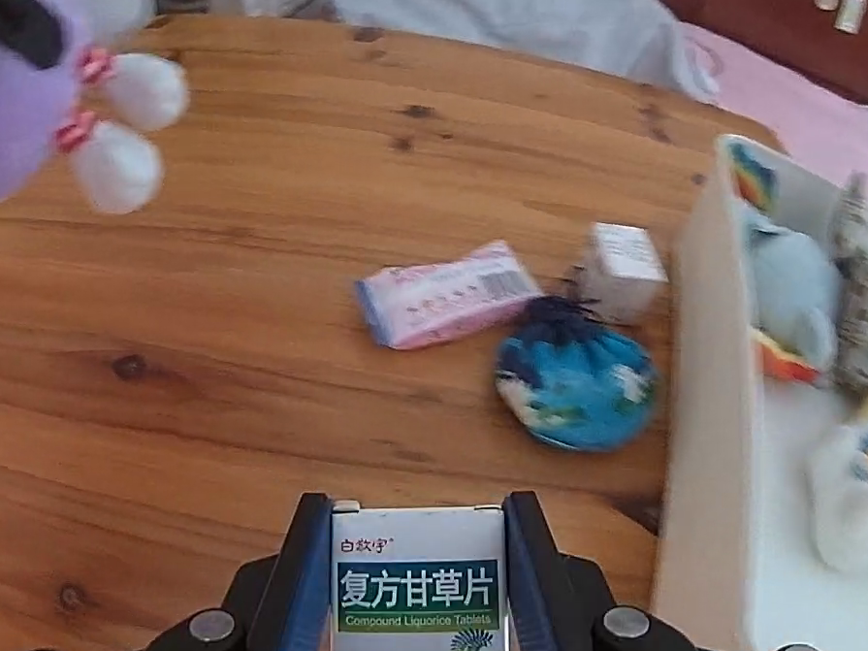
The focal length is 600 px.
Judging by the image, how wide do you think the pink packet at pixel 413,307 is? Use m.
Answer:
0.036 m
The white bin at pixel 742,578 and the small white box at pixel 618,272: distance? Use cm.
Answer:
17.7 cm
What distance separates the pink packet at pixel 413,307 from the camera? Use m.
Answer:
0.285 m
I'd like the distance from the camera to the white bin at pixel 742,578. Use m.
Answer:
0.155 m
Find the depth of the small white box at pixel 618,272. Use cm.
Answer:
29.3 cm
